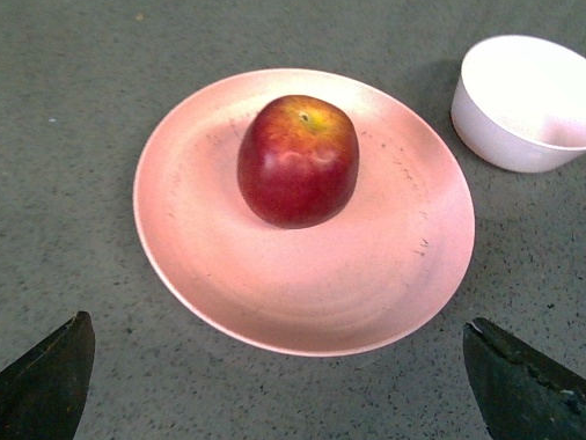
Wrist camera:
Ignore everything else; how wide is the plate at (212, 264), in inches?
8.7 in.
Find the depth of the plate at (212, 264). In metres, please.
0.303 m.
